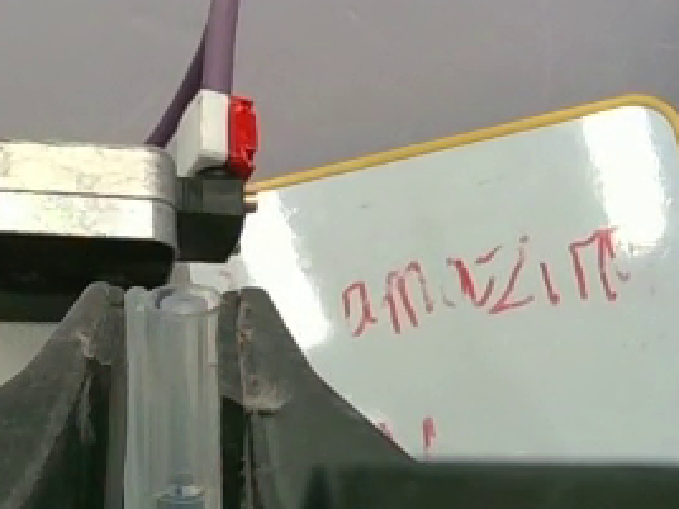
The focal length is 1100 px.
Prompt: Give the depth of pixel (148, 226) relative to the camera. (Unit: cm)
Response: 21.2 cm.

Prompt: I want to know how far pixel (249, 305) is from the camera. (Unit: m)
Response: 0.133 m.

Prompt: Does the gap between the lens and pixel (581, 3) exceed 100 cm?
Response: No.

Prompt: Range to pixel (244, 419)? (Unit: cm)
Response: 9.7 cm.

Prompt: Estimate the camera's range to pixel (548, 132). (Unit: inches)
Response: 23.8 in.

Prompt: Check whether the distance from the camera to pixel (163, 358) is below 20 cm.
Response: Yes.

